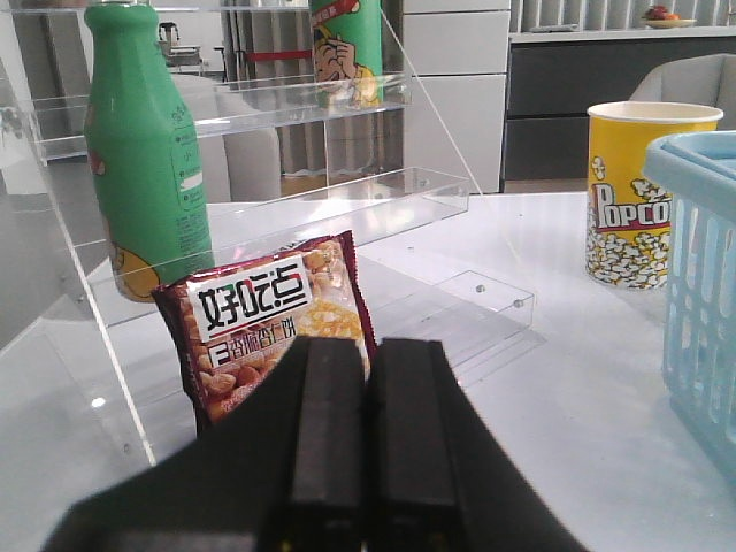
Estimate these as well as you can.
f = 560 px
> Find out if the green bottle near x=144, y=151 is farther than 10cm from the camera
Yes
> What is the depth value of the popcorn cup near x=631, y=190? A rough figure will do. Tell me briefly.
The distance from the camera to the popcorn cup near x=631, y=190 is 55cm.
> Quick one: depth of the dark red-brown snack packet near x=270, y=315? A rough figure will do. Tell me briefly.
In this image, the depth of the dark red-brown snack packet near x=270, y=315 is roughly 36cm.
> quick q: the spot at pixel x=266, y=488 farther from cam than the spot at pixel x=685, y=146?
No
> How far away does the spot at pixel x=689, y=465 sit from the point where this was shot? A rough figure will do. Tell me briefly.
The distance between the lens and the spot at pixel x=689, y=465 is 36cm.
